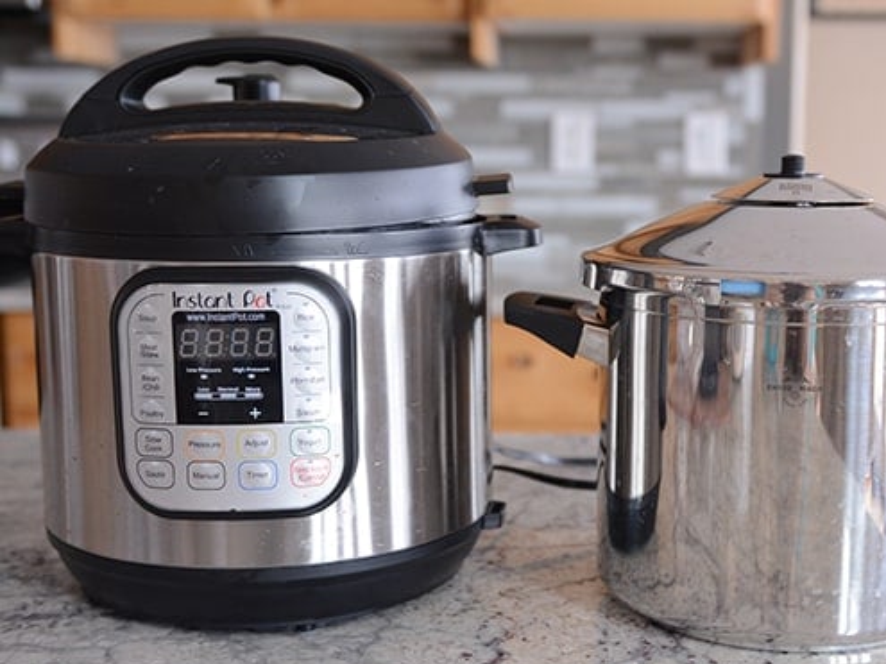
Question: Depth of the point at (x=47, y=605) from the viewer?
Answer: About 1190 mm

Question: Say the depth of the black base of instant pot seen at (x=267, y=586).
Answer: About 1123 mm

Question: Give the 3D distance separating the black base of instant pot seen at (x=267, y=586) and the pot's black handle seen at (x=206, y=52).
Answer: About 325 mm

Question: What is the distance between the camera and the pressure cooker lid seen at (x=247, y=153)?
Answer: About 1099 mm

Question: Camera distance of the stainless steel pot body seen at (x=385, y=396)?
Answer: About 1135 mm

